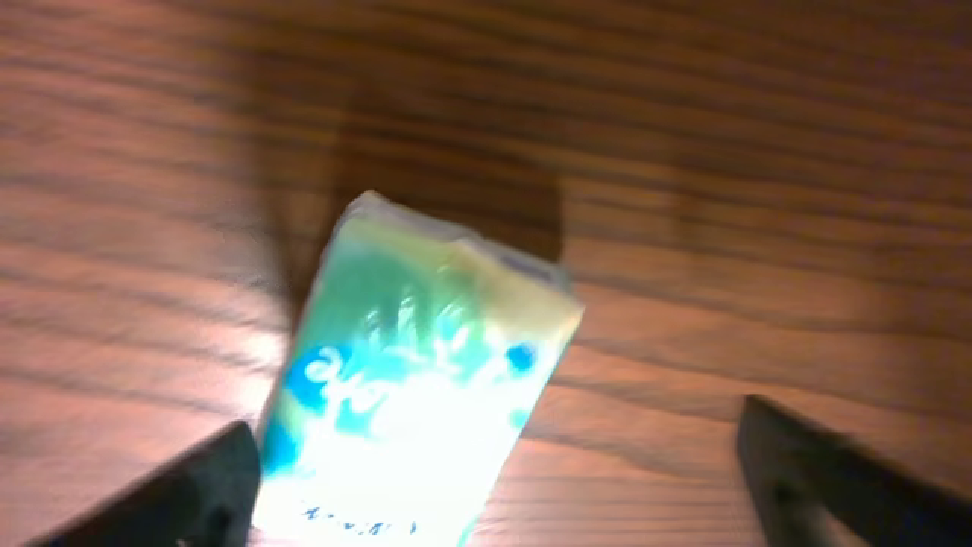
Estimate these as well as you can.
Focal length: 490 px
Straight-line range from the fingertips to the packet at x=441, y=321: 1.0 inches.
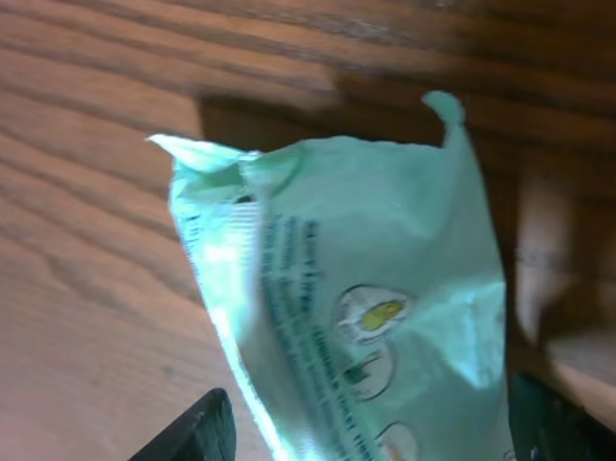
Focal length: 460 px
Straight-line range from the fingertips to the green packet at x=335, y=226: 1.7 inches.
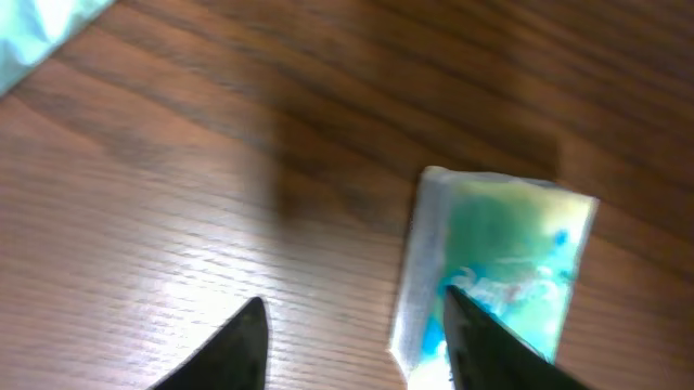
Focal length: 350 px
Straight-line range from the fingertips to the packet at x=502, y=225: 2.1 inches.
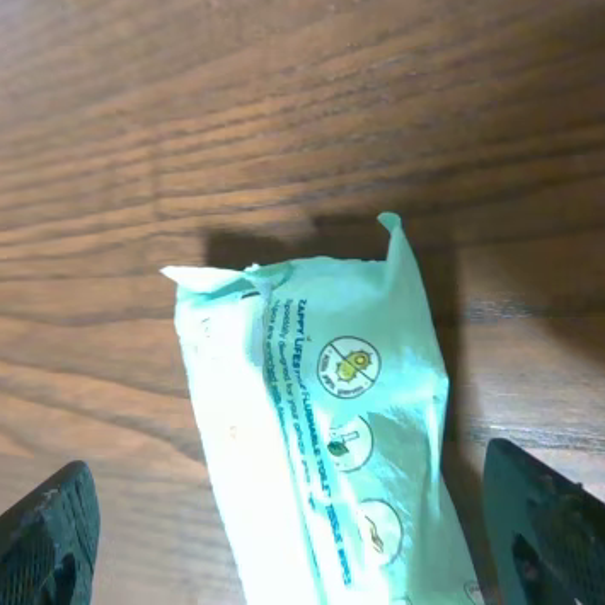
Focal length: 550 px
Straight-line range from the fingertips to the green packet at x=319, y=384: 1.2 inches.
